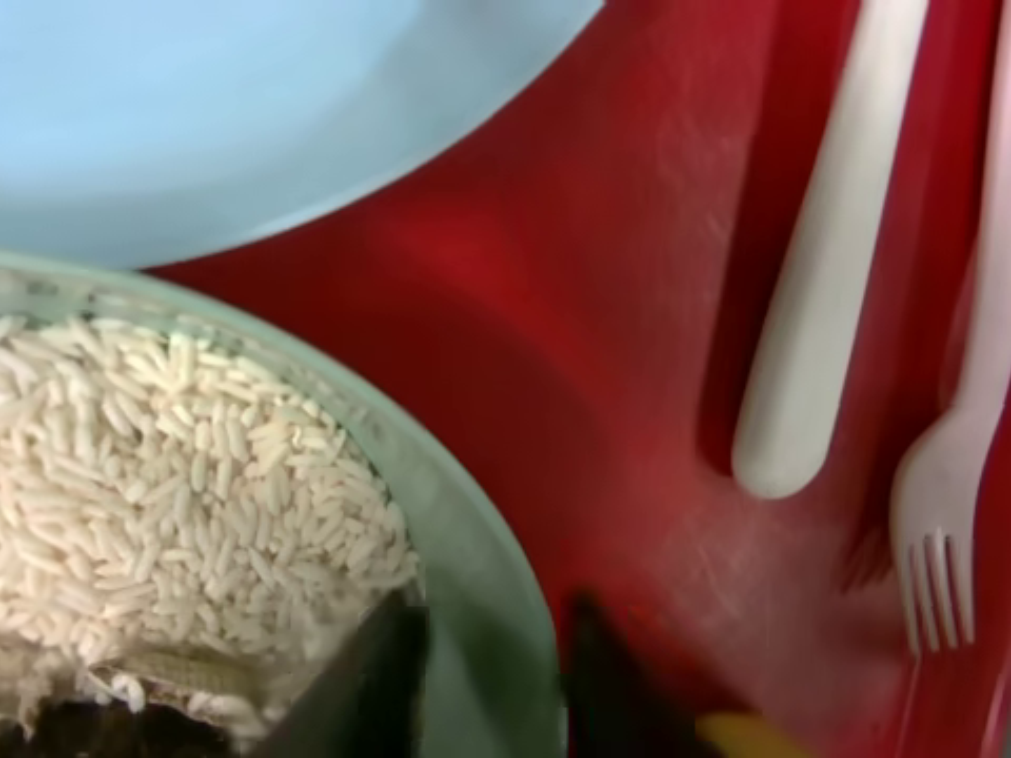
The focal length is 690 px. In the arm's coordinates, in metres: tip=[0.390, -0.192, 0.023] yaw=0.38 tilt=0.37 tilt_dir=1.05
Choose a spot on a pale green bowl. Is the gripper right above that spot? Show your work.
Pale green bowl: at (451, 506)
Going straight down, the gripper lands at: (484, 618)
Gap right in the picture ≈ -0.004 m
Gap up in the picture ≈ 0.016 m
Picture right, in the arm's axes = (cos(yaw), sin(yaw)) = (cos(0.38), sin(0.38)) = (0.929, 0.371)
Picture up, in the arm's axes = (-sin(yaw), cos(yaw)) = (-0.371, 0.929)
Move = gap right × picture right + gap up × picture up = -0.004 × (0.929, 0.371) + 0.016 × (-0.371, 0.929) = (-0.010, 0.013) m
New position = tip + move = (0.390, -0.192) + (-0.010, 0.013) = (0.380, -0.179) m
Length of the move = √((-0.010)² + 0.013²) = 0.016 m
Lined up (within 0.02 m)? 0.016 < 0.02, so yes
